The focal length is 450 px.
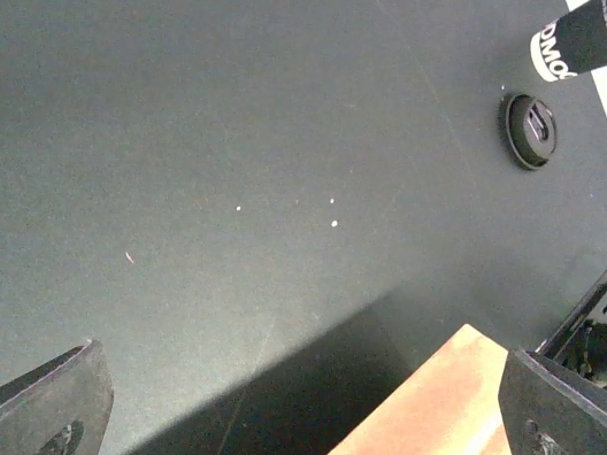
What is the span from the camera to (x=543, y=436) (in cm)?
8.2

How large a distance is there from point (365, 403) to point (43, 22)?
331 mm

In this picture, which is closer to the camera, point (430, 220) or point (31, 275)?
point (31, 275)

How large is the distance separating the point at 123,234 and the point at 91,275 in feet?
0.094

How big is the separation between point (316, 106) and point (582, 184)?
1.316ft

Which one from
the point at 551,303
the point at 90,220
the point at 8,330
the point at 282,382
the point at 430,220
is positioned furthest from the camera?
the point at 551,303

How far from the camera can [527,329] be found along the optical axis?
1.518ft

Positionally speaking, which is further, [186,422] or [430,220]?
[430,220]

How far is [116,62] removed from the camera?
27.3 centimetres

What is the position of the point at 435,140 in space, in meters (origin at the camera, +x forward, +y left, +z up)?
(0.421, -0.123, 0.081)

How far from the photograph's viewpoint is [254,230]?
0.311 meters

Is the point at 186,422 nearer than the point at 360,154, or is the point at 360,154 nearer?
the point at 186,422

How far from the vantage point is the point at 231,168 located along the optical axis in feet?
1.008

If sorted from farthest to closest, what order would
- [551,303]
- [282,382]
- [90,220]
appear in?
[551,303]
[282,382]
[90,220]

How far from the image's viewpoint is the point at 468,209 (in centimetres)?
43.6

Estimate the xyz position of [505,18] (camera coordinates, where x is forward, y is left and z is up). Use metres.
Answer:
(0.512, -0.233, 0.241)

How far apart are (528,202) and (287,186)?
304 millimetres

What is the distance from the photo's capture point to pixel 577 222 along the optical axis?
0.542 meters

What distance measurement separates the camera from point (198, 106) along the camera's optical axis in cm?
29.8

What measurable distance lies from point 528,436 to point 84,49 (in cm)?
28.8

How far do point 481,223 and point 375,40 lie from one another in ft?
0.661

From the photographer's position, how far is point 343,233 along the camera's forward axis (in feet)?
1.152

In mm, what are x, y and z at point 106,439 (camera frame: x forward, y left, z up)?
(248, 108, -117)
